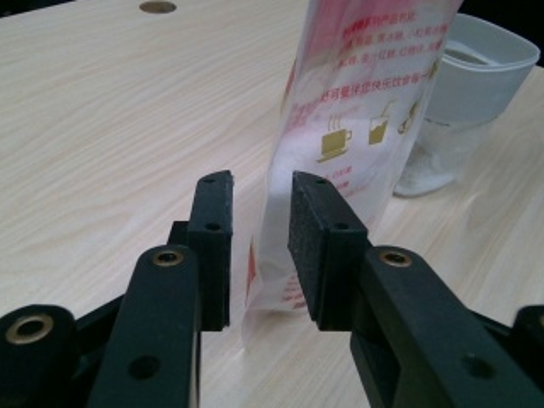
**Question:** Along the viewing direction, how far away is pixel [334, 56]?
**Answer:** Looks like 102 mm.

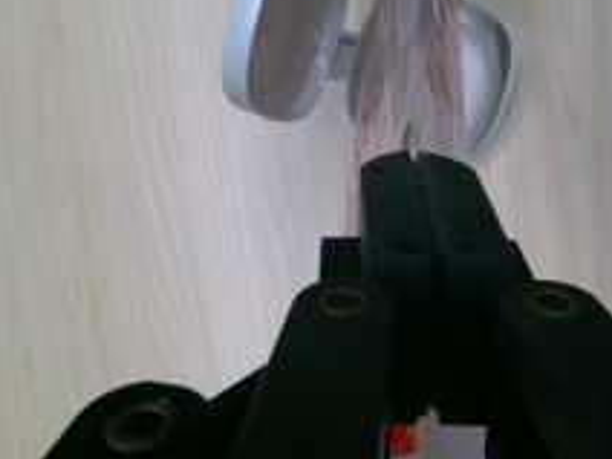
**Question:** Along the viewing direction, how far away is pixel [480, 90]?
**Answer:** Looks like 287 mm.

